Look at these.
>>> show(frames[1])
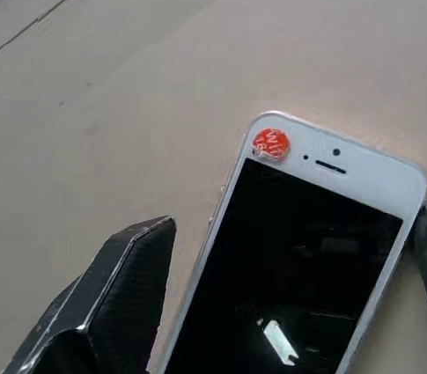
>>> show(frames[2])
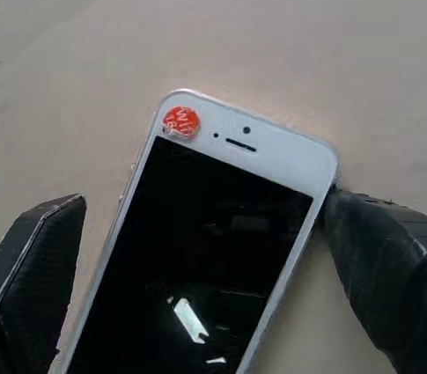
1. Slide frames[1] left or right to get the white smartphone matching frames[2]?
left
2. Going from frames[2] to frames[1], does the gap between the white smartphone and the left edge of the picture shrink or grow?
grow
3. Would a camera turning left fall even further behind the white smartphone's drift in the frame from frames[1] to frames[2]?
no
